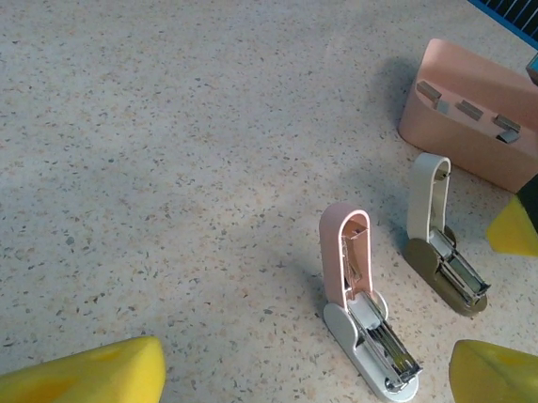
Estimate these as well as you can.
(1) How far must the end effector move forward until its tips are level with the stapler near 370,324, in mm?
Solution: 88 mm.
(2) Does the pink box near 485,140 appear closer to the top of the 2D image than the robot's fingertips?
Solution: Yes.
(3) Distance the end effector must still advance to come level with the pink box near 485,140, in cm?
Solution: 23 cm.
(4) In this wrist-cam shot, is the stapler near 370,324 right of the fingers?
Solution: yes
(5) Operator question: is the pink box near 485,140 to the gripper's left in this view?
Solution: no
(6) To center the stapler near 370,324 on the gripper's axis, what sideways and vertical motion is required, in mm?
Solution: 35 mm to the right, then 68 mm down.
